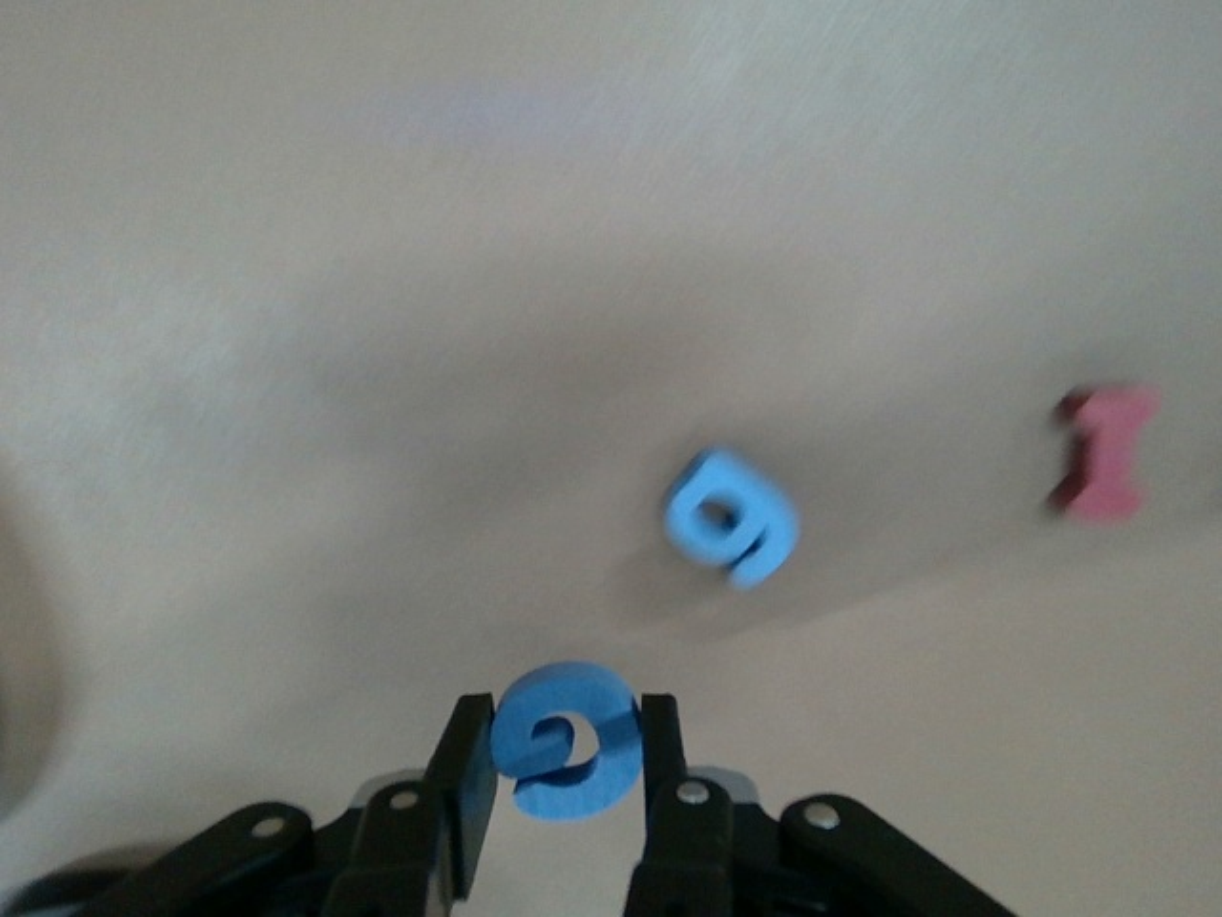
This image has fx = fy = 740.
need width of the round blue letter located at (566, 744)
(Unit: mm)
Roughly 30 millimeters.
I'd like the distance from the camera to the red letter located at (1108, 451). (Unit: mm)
Roughly 173 millimeters.
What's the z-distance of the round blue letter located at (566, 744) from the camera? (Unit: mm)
Roughly 145 millimeters.
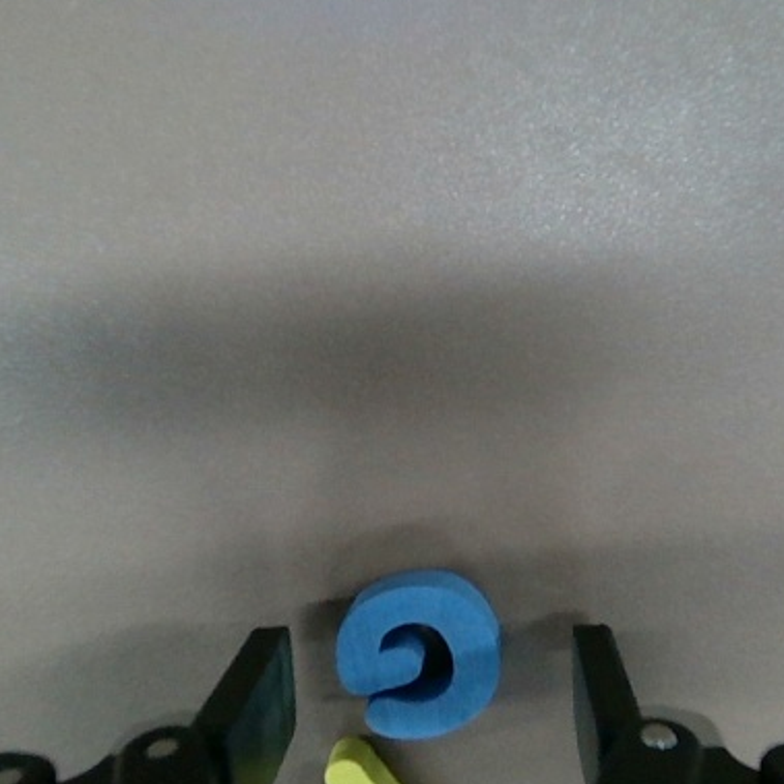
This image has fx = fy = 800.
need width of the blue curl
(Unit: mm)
Roughly 32 millimeters.
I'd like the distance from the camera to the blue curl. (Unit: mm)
Roughly 155 millimeters.
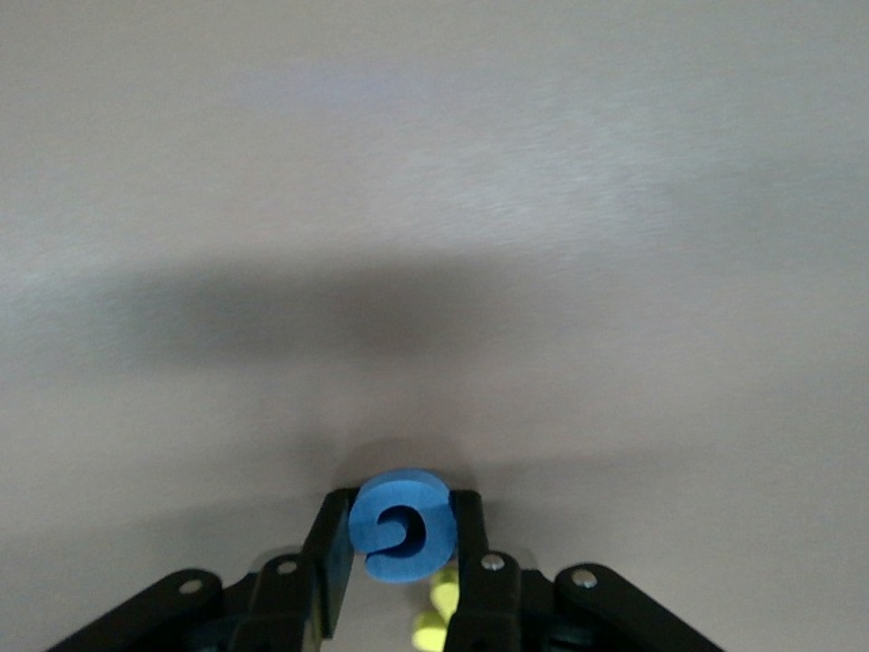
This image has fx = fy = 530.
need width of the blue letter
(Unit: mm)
Roughly 30 millimeters.
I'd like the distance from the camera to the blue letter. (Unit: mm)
Roughly 148 millimeters.
